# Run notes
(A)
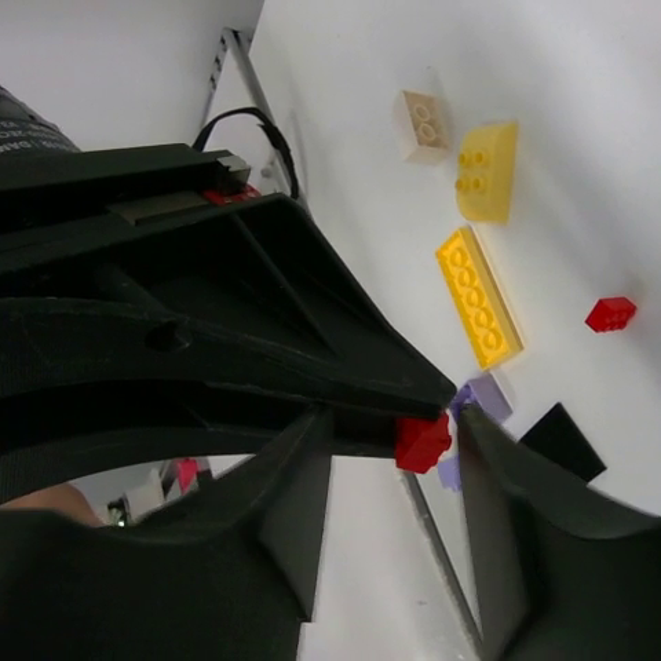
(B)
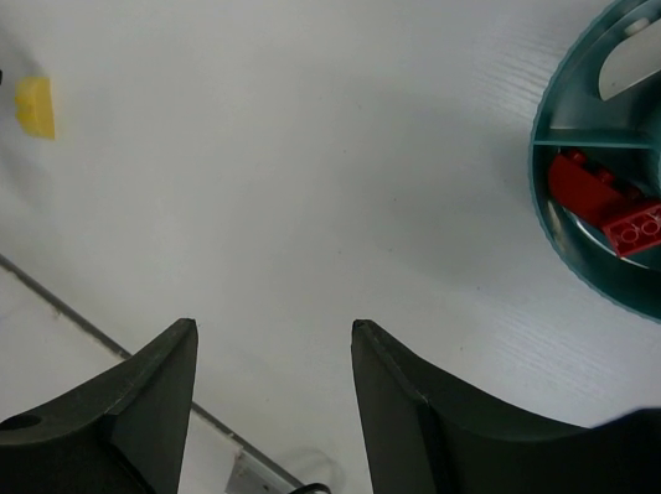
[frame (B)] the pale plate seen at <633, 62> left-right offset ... right by 16 centimetres
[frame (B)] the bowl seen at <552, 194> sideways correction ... right by 14 centimetres
